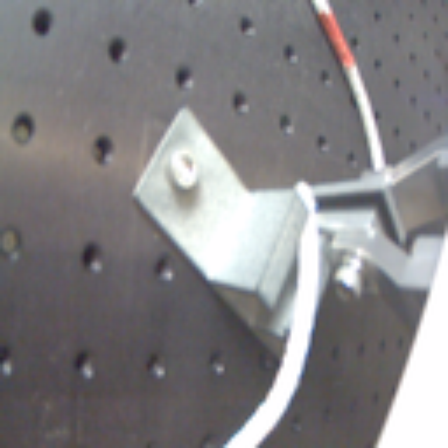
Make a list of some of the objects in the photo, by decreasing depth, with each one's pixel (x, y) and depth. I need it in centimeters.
1. white cable: [376, 148]; 18.4 cm
2. red and white cable: [341, 47]; 16.6 cm
3. silver metal bracket: [243, 243]; 11.8 cm
4. metal screw: [183, 166]; 11.4 cm
5. white cable: [271, 411]; 10.6 cm

